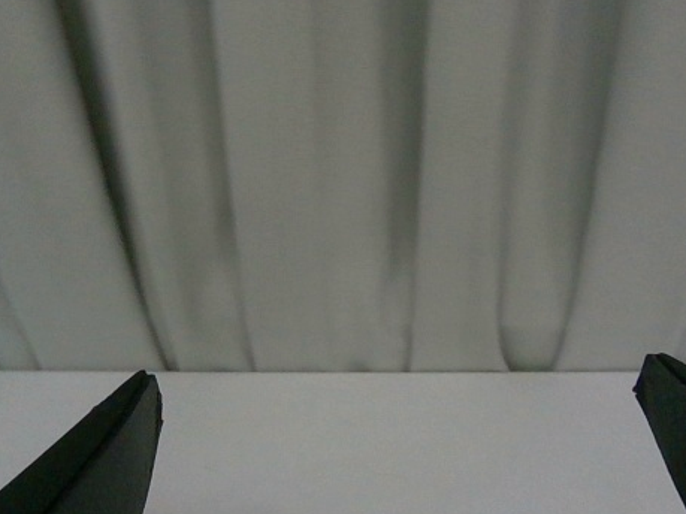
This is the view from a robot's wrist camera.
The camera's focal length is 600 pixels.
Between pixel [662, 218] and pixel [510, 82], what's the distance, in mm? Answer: ~161 mm.
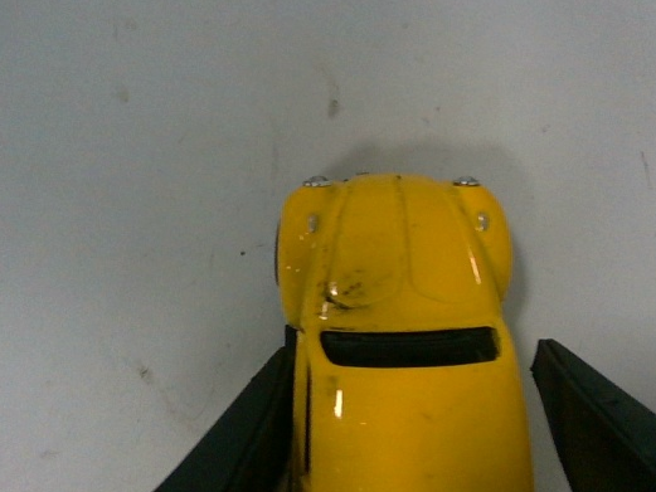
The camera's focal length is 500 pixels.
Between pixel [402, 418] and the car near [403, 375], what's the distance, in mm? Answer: ~7 mm.
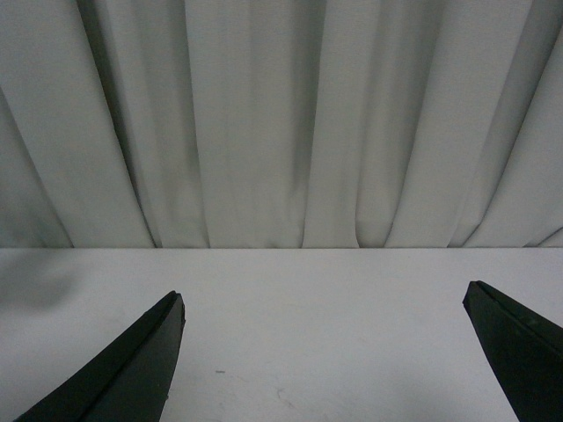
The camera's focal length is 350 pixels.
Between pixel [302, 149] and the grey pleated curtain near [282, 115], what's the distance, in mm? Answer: ~54 mm.
